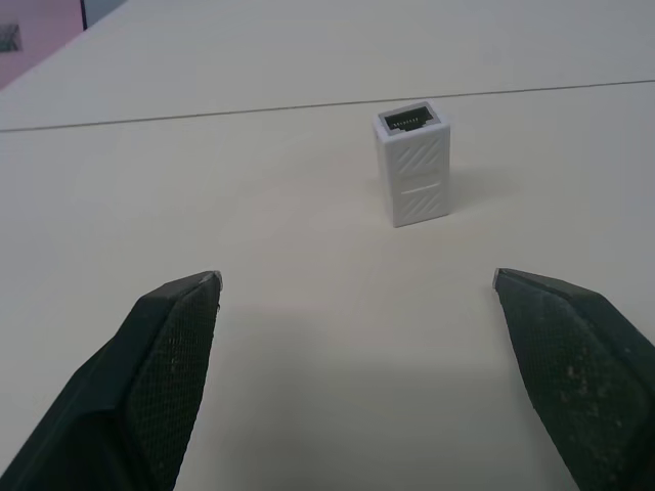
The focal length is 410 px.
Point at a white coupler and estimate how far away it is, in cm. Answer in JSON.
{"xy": [415, 163], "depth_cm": 13.1}
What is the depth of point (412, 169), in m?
0.133
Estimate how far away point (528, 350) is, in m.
0.083
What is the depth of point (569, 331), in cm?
7.0
